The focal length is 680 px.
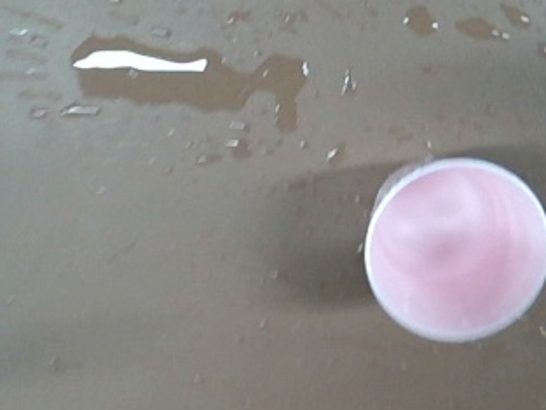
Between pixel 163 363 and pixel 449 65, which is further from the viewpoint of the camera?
pixel 163 363

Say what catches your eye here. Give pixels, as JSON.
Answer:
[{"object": "cup", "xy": [459, 248]}]

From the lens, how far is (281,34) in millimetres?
344

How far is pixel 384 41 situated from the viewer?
341 millimetres

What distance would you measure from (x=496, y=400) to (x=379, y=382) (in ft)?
0.226

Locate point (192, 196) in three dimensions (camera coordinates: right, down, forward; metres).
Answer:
(-0.042, -0.004, 0.363)

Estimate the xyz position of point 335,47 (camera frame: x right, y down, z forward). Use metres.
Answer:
(0.032, -0.078, 0.343)

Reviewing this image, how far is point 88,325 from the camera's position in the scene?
382 millimetres

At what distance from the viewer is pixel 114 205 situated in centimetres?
36.7

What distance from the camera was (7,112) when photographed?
1.183ft

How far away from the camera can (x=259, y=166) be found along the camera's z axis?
0.358 metres

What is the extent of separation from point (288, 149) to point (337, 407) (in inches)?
5.96

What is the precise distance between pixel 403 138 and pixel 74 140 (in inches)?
6.74

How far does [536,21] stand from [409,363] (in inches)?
7.57

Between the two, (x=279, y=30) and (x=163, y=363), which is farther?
(x=163, y=363)

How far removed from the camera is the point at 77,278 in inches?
14.84

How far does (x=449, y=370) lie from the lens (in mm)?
374

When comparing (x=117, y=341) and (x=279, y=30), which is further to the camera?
(x=117, y=341)
